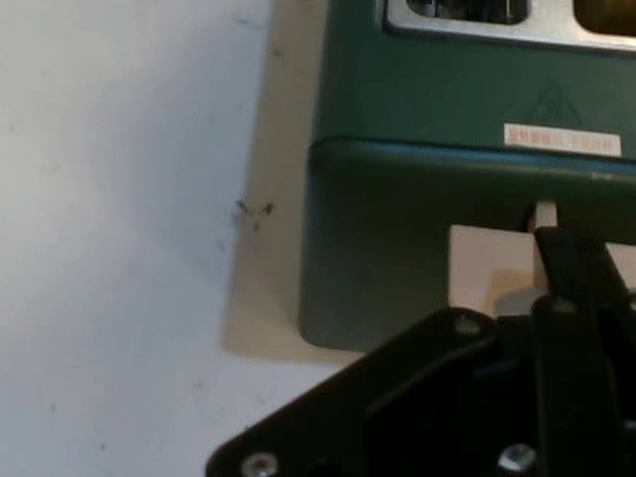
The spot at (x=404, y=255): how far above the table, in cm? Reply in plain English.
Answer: Measured up from the table, the spot at (x=404, y=255) is at 10.5 cm.
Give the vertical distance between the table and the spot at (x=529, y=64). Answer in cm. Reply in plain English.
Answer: Relative to the table, the height of the spot at (x=529, y=64) is 15.8 cm.
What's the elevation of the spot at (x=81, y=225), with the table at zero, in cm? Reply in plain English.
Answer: Measured up from the table, the spot at (x=81, y=225) is at 0.0 cm.
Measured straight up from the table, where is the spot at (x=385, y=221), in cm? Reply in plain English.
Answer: The spot at (x=385, y=221) is 12.6 cm above the table.
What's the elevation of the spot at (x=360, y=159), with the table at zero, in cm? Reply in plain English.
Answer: Relative to the table, the height of the spot at (x=360, y=159) is 15.2 cm.
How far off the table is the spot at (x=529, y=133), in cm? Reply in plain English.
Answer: Relative to the table, the height of the spot at (x=529, y=133) is 15.7 cm.
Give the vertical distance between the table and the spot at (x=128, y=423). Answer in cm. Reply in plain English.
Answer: The spot at (x=128, y=423) is 0.0 cm above the table.
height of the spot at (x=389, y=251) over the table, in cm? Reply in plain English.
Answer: Measured up from the table, the spot at (x=389, y=251) is at 10.6 cm.
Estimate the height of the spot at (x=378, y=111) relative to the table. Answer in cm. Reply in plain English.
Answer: Measured up from the table, the spot at (x=378, y=111) is at 15.6 cm.
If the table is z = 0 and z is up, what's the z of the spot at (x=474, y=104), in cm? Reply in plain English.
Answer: Measured up from the table, the spot at (x=474, y=104) is at 15.7 cm.
